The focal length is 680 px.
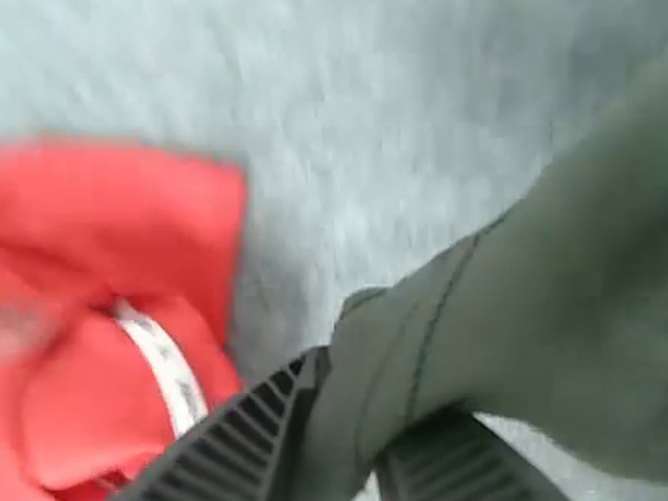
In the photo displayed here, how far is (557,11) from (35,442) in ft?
0.723

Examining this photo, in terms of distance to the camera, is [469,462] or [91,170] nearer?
[469,462]

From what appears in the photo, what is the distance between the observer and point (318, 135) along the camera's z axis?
0.866 feet

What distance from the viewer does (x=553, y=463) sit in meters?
0.254

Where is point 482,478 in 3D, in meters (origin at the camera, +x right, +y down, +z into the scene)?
(0.020, 0.032, 0.094)

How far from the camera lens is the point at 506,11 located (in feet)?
0.813

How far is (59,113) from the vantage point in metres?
0.283

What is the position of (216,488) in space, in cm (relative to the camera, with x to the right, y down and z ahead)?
(-1.6, 3.2, 9.4)

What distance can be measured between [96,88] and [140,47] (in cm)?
2.4

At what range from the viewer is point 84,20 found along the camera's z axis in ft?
0.911

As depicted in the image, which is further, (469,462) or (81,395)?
(81,395)

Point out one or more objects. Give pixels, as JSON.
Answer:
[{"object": "dark green shirt", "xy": [611, 324]}]

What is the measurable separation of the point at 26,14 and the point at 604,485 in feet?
0.948

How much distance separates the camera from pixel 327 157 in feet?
0.866

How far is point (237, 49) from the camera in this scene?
0.267 meters

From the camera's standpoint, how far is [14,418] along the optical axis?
7.75 inches

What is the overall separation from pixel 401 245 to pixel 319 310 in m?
0.041

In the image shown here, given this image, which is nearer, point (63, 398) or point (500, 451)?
point (500, 451)
